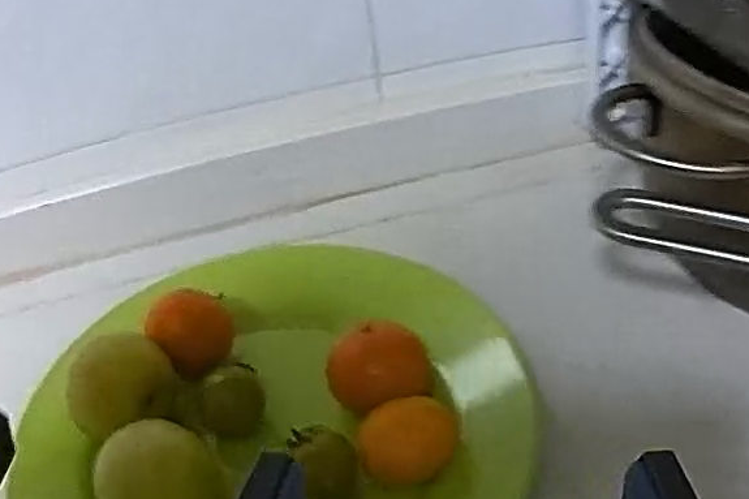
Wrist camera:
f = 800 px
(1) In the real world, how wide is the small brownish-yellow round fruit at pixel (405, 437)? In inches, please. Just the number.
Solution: 1.5
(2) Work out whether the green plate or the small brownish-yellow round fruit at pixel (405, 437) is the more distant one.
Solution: green plate
